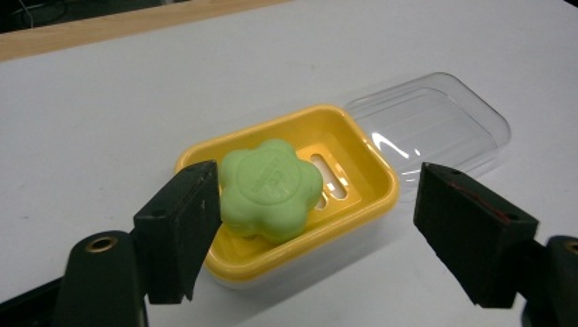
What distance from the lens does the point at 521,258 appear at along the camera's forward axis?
69 mm

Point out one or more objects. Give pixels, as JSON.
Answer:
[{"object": "soap", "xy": [271, 188]}]
